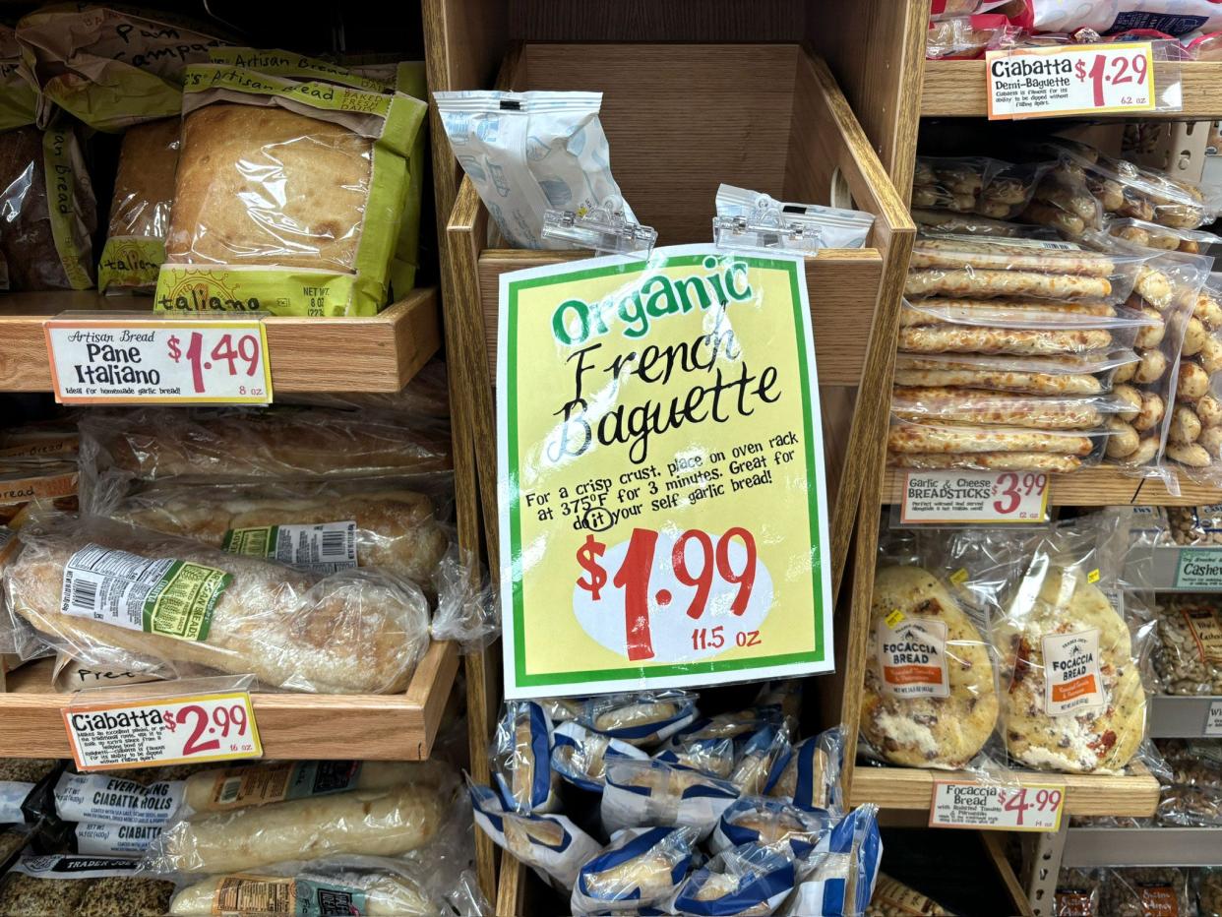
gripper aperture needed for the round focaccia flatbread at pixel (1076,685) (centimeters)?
10.9 cm.
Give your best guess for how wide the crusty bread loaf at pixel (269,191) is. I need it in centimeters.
12.7 cm.
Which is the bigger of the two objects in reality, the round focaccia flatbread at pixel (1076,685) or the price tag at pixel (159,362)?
The round focaccia flatbread.
